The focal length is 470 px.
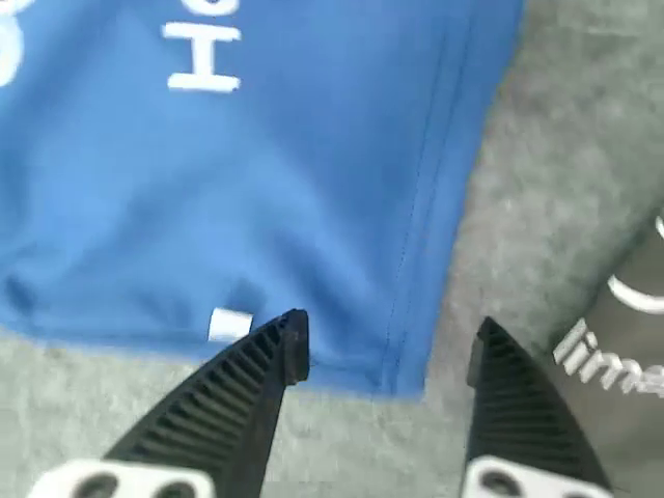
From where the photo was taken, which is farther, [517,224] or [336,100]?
[517,224]

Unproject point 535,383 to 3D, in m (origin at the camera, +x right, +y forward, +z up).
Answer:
(0.040, 0.097, -0.028)

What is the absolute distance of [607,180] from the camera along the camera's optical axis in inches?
6.30

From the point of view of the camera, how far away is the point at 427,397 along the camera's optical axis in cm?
21.1

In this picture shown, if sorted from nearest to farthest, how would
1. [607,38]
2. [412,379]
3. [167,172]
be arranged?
[607,38], [167,172], [412,379]

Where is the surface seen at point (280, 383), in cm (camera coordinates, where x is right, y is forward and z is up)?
(-1.5, 11.7, -3.3)

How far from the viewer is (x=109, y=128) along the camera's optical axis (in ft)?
0.509

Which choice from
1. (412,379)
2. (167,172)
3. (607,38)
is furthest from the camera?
(412,379)

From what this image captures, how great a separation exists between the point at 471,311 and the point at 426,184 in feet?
0.195

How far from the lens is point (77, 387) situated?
0.704ft

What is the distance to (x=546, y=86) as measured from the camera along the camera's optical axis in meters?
0.147

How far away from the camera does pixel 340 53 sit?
142mm

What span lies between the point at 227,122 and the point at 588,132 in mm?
117

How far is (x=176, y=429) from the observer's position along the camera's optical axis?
0.086m

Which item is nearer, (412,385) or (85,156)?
(85,156)

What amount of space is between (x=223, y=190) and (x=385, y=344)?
88 mm

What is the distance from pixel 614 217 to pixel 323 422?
0.150 metres

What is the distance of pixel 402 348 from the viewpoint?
18.8 cm

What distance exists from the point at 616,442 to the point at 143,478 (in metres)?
0.189

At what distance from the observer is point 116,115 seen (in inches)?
6.03

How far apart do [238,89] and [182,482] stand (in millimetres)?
115

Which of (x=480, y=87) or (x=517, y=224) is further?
(x=517, y=224)

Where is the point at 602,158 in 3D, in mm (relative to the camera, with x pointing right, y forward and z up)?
(87, 157, 30)
